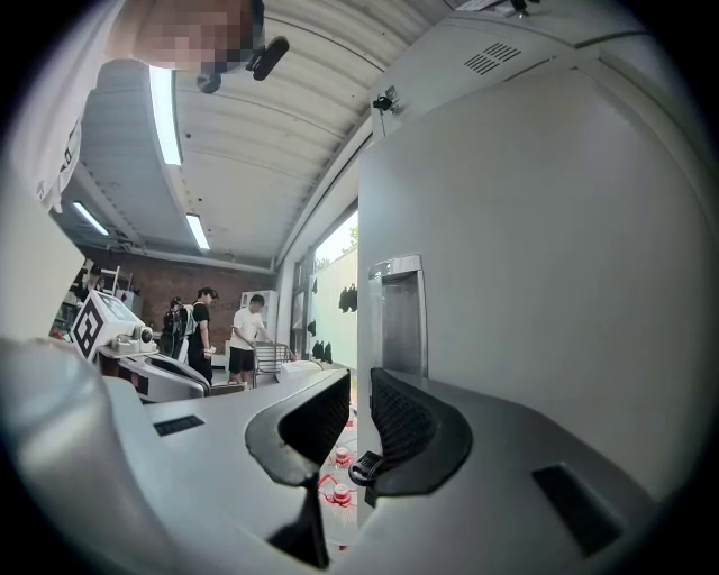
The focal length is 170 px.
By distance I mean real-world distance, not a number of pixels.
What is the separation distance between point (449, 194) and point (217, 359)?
4647 millimetres

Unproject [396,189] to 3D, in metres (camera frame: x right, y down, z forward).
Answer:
(0.030, -0.080, 0.127)

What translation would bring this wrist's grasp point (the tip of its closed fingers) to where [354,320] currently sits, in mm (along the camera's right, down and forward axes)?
(-46, 272, 1489)

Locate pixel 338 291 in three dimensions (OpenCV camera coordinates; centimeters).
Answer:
(-24.4, 5.6, 192.9)

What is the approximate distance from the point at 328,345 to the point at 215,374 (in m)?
2.784

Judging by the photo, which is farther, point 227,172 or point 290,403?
point 227,172

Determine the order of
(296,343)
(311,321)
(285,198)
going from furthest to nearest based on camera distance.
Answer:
(296,343)
(311,321)
(285,198)

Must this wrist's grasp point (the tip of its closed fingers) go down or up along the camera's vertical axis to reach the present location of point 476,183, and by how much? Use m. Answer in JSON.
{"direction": "up", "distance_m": 0.124}

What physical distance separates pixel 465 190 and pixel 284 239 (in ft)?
11.727

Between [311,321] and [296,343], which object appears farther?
[296,343]

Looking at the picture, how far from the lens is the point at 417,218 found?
11.4 cm

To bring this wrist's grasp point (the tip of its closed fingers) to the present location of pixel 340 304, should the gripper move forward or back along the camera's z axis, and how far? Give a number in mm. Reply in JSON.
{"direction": "forward", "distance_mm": 1735}

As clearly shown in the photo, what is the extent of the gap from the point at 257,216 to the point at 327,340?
2.225m

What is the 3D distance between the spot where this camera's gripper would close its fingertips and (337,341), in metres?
1.834

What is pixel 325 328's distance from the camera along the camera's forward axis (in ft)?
6.976

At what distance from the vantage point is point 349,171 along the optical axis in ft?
4.748

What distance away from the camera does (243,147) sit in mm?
1247

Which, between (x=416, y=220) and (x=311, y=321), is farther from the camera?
(x=311, y=321)

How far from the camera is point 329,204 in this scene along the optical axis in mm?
1935

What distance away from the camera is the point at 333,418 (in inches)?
3.21

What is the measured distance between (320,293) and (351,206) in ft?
4.102

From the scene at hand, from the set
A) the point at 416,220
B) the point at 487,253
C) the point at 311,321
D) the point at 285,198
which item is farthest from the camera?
the point at 311,321

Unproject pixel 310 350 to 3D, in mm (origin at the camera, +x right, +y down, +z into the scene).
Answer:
(-756, 989, 2455)

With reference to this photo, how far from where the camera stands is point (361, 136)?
117.0 centimetres

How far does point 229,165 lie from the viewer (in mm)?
1409

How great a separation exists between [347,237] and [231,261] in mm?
3062

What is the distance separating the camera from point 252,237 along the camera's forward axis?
2.946 meters
